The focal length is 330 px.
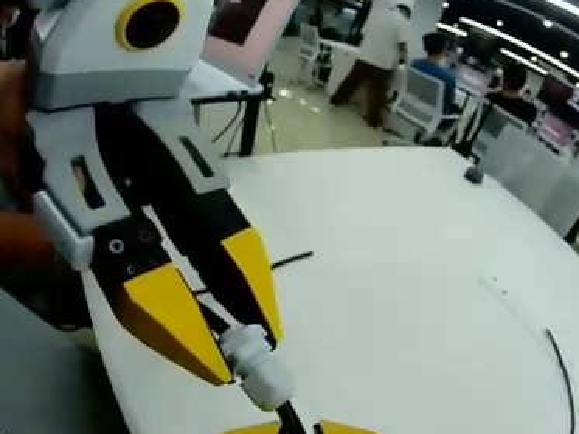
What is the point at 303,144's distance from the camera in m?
2.729

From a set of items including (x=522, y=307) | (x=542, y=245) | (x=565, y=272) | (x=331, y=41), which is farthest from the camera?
(x=331, y=41)

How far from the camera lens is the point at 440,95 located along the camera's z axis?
7.839ft

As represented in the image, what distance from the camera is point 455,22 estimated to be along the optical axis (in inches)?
190.56

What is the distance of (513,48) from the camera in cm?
447.4

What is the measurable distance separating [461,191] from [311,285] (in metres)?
0.620

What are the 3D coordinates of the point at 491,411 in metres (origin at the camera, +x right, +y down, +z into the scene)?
(0.254, 0.231, 0.296)

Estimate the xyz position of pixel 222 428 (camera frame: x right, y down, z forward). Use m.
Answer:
(-0.060, 0.186, 0.243)

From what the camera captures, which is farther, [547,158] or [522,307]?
[547,158]

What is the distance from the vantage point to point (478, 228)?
2.178ft

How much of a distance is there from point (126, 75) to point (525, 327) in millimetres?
616

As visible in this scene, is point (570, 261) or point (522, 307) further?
point (570, 261)

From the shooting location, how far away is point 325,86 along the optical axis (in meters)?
4.348

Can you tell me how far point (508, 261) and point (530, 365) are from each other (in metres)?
0.274

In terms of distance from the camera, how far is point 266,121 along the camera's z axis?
117.92 inches

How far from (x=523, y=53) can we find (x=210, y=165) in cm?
683.4

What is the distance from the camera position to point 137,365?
273 mm

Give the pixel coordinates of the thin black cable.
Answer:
(297, 427)
